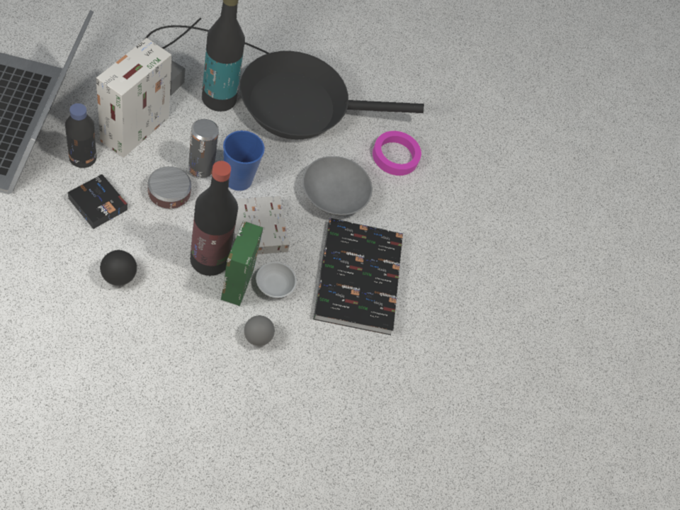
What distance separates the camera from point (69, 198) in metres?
1.660

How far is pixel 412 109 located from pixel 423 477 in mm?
798

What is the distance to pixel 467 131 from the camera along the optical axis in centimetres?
196.0

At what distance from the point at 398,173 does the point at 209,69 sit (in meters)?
0.455

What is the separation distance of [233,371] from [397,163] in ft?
1.945

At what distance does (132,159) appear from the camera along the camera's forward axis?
68.56 inches

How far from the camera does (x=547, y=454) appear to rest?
1592 mm

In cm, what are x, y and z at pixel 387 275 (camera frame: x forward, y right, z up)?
(169.6, 9.4, -4.0)

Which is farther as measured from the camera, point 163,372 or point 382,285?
point 382,285

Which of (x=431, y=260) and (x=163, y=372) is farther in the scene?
(x=431, y=260)

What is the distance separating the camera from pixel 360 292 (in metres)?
1.664

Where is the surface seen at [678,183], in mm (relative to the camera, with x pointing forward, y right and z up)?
(2009, 799, 169)

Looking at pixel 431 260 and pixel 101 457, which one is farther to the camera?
pixel 431 260

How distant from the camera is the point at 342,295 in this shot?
1653 mm

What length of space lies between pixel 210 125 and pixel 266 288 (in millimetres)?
334

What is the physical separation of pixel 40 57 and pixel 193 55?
32.5 centimetres

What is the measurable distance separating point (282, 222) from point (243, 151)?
170 millimetres

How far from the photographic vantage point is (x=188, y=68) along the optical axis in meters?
1.891

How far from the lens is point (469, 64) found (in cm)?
207.1

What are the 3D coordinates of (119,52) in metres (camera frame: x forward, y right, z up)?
(1.875, -0.485, 0.445)

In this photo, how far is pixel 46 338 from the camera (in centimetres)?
151.4

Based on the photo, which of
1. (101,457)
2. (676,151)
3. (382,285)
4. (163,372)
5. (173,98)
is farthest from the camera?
(676,151)

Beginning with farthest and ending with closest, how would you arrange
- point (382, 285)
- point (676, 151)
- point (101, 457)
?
point (676, 151)
point (382, 285)
point (101, 457)
